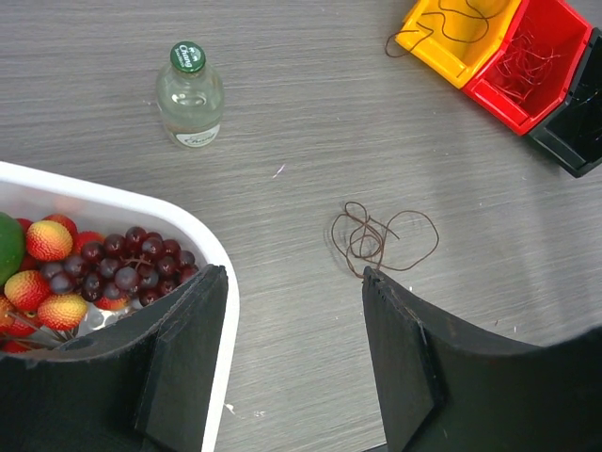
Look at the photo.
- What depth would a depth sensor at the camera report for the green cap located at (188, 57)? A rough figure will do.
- 29 cm
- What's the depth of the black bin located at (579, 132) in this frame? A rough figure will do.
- 56 cm
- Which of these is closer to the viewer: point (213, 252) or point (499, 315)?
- point (213, 252)
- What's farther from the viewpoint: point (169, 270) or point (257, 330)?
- point (257, 330)
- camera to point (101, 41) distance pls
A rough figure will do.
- 43 cm
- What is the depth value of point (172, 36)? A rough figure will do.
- 46 cm
